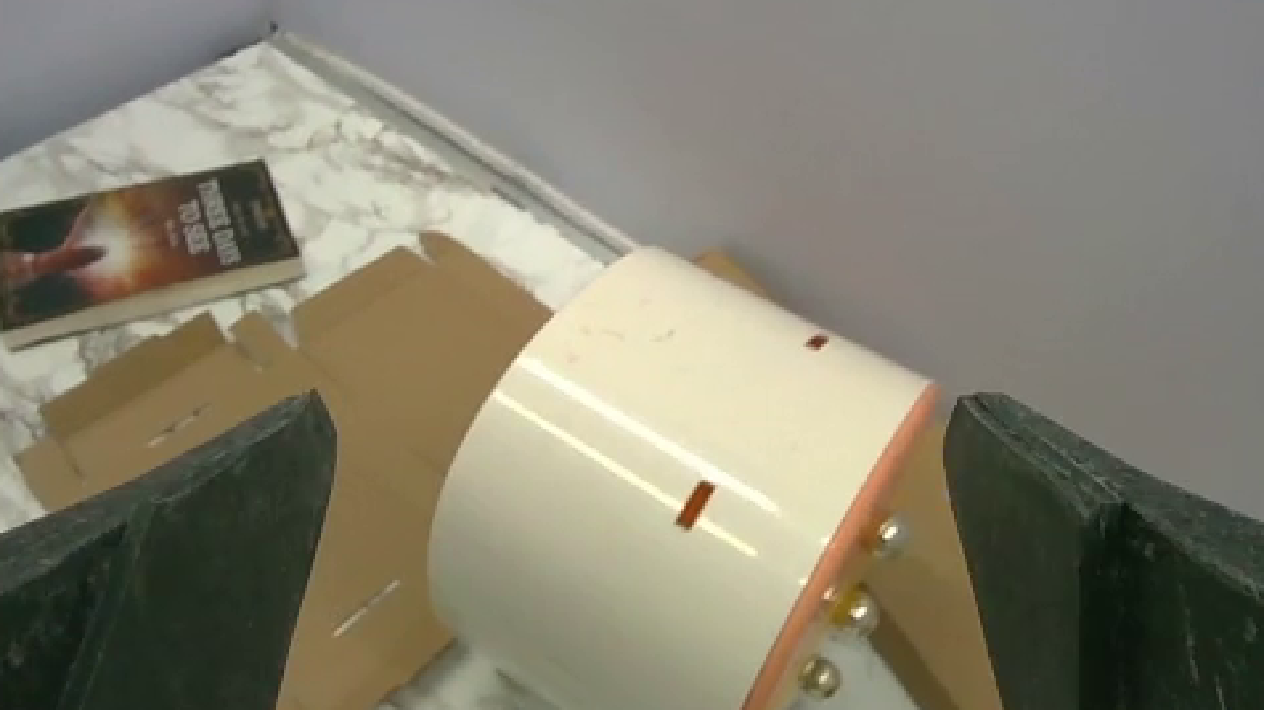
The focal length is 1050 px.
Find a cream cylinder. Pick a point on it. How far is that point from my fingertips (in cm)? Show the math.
Where the fingertips would meet: pixel (638, 411), depth ≈ 14.9 cm
Cream cylinder: pixel (661, 515), depth ≈ 44.0 cm
Ahead = object depth − fingertip depth = 44.0 − 14.9 = 29.1 cm
Right of the fingertips ≈ -0.4 cm
Down from the fingertips ≈ 8.0 cm
Total distance = √(ahead² + right² + down²) = √(29.1² + (-0.4)² + 8.0²) = 30.2 cm
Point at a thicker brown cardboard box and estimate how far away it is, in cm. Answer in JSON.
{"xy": [931, 637], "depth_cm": 63.4}
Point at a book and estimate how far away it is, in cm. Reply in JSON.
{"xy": [107, 258], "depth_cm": 79.2}
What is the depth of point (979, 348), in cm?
72.4
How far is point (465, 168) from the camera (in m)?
0.932
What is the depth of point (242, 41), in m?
1.065
